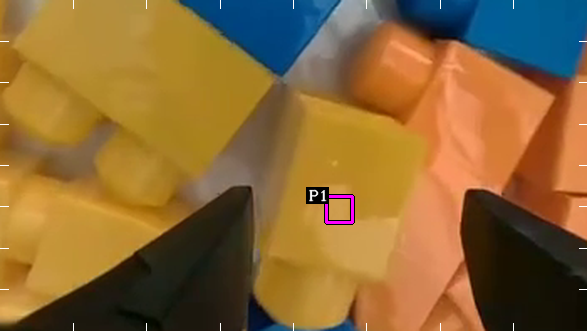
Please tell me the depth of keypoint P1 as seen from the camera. 13.2 cm
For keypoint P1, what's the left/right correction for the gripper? left by 0.3 cm
